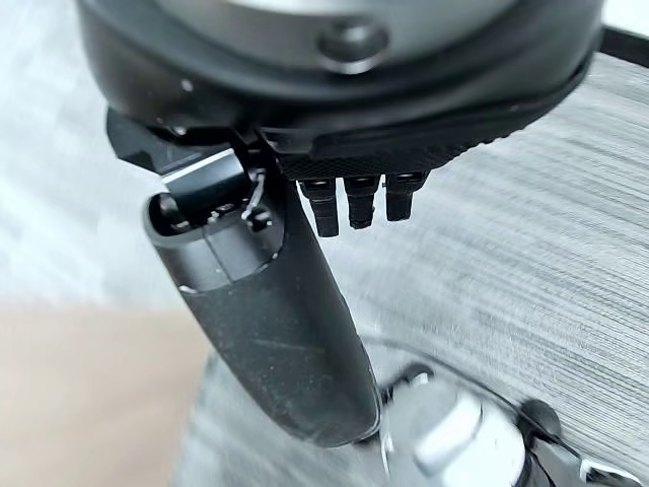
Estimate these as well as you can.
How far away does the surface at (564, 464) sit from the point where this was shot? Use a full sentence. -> Along the camera's viewing axis, the surface at (564, 464) is 43.6 cm out.
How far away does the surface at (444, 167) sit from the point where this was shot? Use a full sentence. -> Along the camera's viewing axis, the surface at (444, 167) is 59.3 cm out.
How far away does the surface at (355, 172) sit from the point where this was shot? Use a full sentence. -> Along the camera's viewing axis, the surface at (355, 172) is 7.1 cm out.
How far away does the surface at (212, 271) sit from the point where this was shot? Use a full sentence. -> Along the camera's viewing axis, the surface at (212, 271) is 8.4 cm out.
